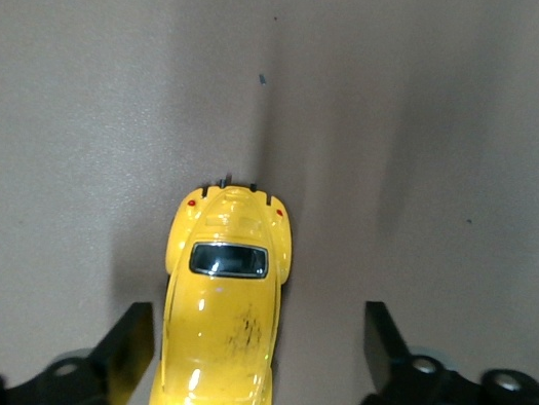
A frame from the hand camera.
- My hand camera: how far up or down to the yellow beetle car at 227,258 from my aim?
- Viewed through the wrist-mounted camera, the yellow beetle car at 227,258 is displaced vertically from the gripper's boresight by 33 mm up.
- Lateral offset, tool tip to the yellow beetle car at 227,258?
- The sideways correction needed to align the end effector with the yellow beetle car at 227,258 is 9 mm to the left.
- How far off is the yellow beetle car at 227,258 from whoever took this picture?
- From the lens, the yellow beetle car at 227,258 is about 133 mm away.
